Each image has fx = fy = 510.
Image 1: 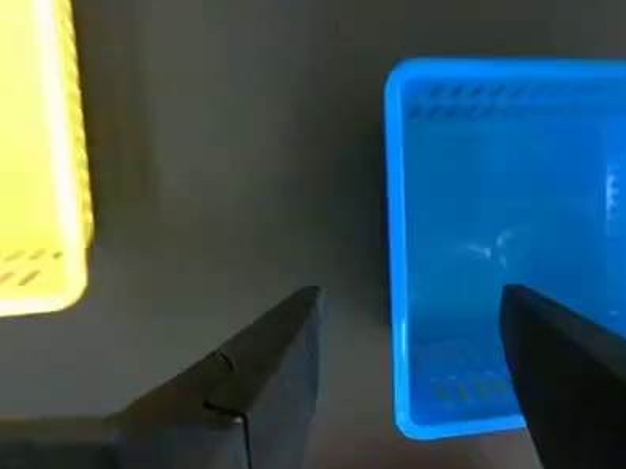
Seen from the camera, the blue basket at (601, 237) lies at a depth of 21.2 cm.
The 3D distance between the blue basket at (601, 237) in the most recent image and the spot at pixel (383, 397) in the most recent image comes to 11.7 cm.
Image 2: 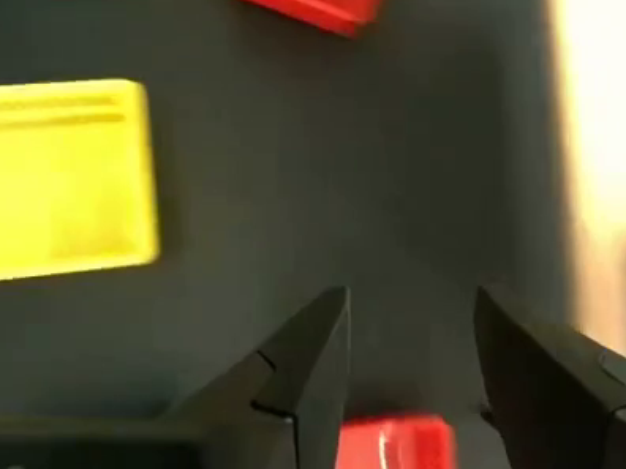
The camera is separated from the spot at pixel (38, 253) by 37.7 cm.
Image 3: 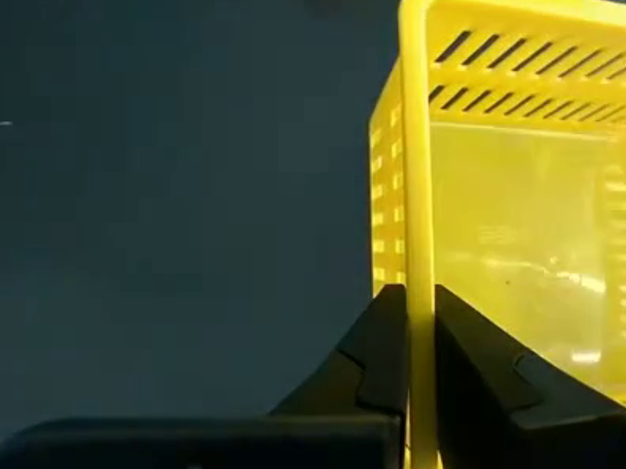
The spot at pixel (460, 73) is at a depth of 14.3 cm.
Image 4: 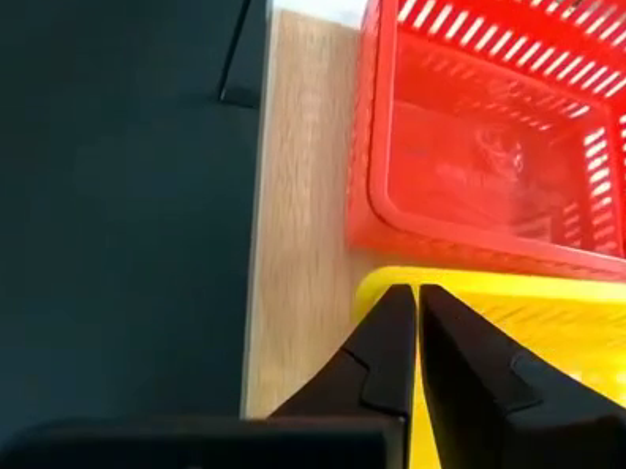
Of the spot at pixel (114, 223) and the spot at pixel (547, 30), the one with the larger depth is the spot at pixel (114, 223).
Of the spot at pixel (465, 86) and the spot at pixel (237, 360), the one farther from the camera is the spot at pixel (237, 360).
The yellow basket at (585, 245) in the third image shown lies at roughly 18.8 cm from the camera.
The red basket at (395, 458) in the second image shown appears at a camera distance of 36.2 cm.
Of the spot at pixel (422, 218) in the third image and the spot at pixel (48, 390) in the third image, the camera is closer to the spot at pixel (422, 218) in the third image.
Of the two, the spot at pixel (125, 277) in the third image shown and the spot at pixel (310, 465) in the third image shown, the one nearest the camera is the spot at pixel (310, 465) in the third image shown.
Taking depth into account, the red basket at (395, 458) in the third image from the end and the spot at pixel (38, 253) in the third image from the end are 28.6 cm apart.
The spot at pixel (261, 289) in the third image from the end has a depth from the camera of 38.0 cm.
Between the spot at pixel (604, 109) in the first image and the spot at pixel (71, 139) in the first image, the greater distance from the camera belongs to the spot at pixel (604, 109) in the first image.
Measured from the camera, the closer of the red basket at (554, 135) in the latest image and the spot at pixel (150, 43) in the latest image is the red basket at (554, 135) in the latest image.
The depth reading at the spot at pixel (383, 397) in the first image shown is 21.3 cm.
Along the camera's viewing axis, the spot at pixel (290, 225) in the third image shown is 31.8 cm out.
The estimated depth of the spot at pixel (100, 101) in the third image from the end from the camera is 34.7 cm.
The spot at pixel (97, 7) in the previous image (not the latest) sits 30.1 cm from the camera.
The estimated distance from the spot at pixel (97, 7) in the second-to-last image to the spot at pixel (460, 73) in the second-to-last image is 24.0 cm.
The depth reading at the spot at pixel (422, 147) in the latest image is 19.8 cm.
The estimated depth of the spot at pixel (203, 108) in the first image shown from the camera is 19.6 cm.
